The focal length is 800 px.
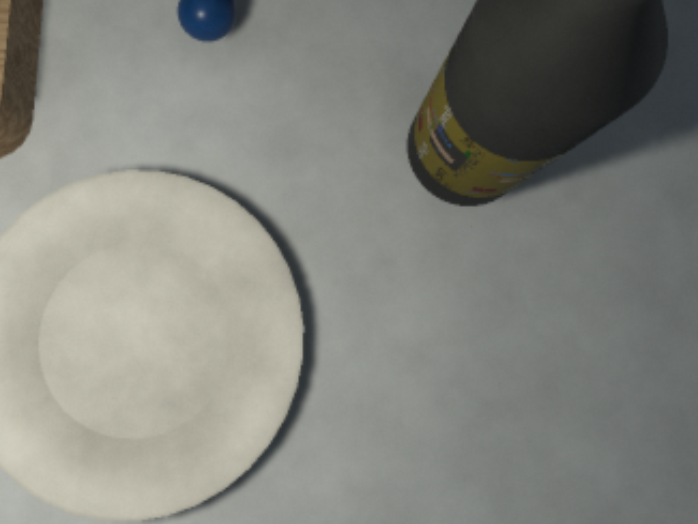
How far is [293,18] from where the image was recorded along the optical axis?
0.590 m

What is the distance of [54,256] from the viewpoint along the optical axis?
0.556 meters

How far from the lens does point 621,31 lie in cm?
31.0

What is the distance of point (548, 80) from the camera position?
33.7 cm

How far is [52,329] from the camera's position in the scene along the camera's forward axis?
556 millimetres

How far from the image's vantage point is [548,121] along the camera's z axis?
13.98 inches

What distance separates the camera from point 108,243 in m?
0.562

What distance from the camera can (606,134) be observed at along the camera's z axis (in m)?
0.596

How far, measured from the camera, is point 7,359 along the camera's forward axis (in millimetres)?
546
